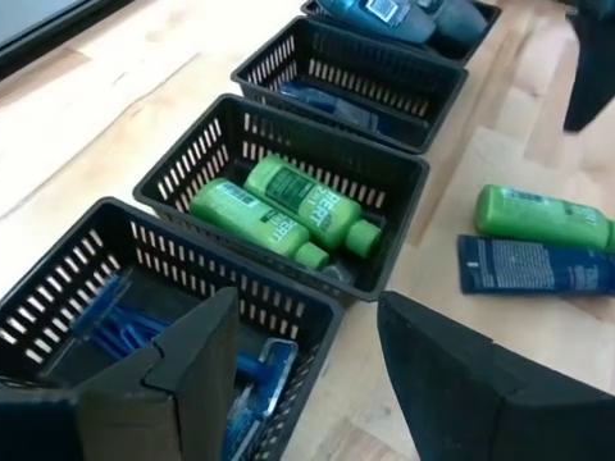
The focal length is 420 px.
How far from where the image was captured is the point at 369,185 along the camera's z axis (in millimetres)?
300

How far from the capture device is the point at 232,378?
0.10 meters

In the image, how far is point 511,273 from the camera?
29.0 cm

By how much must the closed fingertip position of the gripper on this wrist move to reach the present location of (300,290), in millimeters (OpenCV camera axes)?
(-5, 11, 106)

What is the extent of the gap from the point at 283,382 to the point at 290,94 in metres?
0.23

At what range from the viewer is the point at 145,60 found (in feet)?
1.32

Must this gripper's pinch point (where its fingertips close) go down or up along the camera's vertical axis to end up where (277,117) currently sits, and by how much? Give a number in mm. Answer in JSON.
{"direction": "up", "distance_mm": 101}

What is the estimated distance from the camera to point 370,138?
0.30 meters

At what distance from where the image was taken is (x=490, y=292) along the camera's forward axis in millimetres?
286

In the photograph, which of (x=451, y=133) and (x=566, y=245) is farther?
(x=451, y=133)

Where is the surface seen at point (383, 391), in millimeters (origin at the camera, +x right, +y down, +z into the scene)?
(44, 94, 246)

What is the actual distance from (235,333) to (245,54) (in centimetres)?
38.9

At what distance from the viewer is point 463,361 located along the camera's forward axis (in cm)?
7.0

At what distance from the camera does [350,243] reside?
0.911 ft

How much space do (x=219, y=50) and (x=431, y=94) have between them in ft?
0.71

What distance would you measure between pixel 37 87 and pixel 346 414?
15.17 inches

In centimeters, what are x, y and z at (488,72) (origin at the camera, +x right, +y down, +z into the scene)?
(18.6, -16.3, 44.6)

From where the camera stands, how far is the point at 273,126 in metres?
0.30

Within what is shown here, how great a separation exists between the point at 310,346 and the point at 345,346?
44mm

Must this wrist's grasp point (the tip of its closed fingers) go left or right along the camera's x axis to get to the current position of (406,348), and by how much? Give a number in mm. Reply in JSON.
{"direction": "right", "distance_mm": 21}

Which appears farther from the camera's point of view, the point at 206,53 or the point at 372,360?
the point at 206,53

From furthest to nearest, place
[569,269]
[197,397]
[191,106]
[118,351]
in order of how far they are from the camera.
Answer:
1. [191,106]
2. [569,269]
3. [118,351]
4. [197,397]

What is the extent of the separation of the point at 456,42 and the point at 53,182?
0.36 meters

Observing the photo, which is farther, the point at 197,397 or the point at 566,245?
the point at 566,245

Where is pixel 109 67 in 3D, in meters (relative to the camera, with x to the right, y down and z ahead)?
(-0.195, -0.161, 0.393)

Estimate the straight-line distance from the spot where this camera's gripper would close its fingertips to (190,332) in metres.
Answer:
0.04

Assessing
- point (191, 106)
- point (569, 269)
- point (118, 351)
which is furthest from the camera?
point (191, 106)
